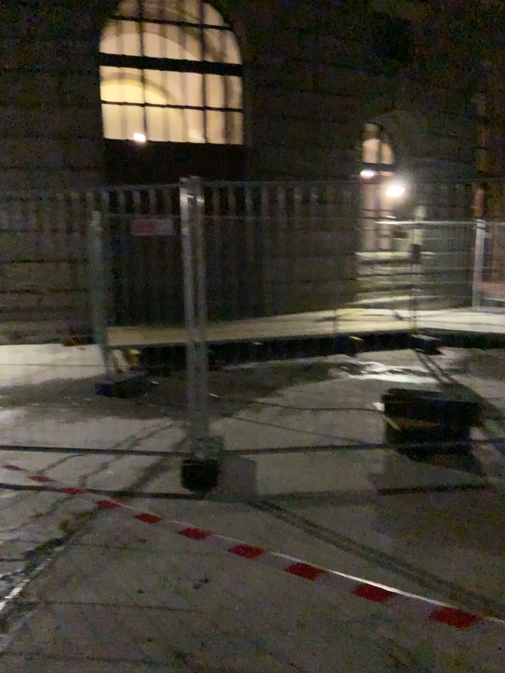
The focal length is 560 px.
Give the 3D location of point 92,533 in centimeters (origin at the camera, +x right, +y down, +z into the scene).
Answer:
(-84, 108, 296)

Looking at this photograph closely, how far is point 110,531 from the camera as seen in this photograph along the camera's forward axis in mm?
2980

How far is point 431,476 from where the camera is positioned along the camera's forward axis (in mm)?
3572

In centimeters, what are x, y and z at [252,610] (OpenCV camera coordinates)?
(0, 114, 227)

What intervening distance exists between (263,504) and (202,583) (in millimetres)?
853

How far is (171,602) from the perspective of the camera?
2.35 metres

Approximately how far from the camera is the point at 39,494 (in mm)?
3471

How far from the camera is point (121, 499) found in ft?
11.0

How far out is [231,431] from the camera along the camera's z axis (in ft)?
14.9

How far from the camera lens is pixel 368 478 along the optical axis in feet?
11.7

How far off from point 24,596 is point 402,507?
78.4 inches

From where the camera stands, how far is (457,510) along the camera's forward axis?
3.12 m

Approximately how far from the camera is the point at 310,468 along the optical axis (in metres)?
3.77

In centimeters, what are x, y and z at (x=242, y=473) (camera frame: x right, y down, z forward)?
(-6, 97, 376)
